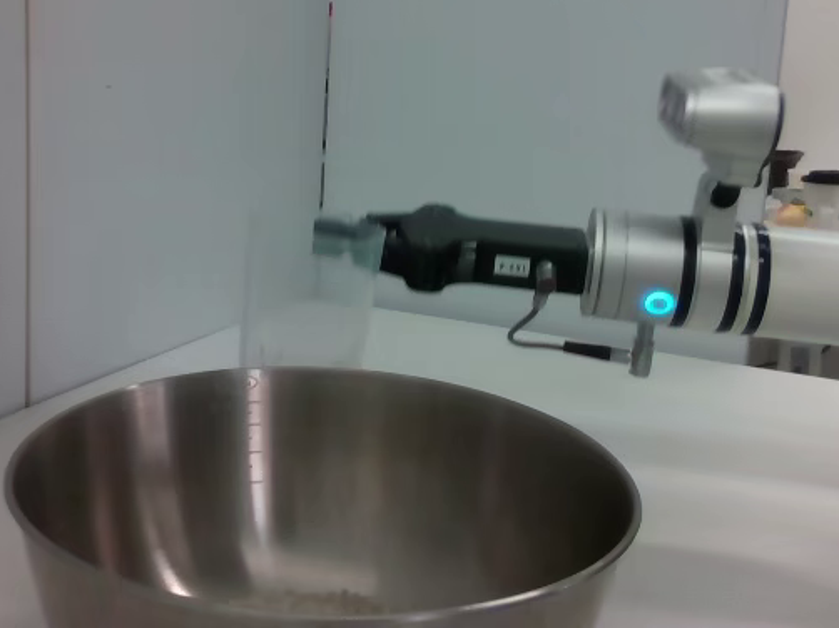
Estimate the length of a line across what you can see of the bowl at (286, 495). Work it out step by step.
Physical size ~ 21.5 cm
Edges: (7, 497), (637, 497)
Size in the image = 637 - 7 = 630 px
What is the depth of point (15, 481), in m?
0.342
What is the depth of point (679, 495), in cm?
57.4
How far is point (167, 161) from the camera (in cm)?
78.1
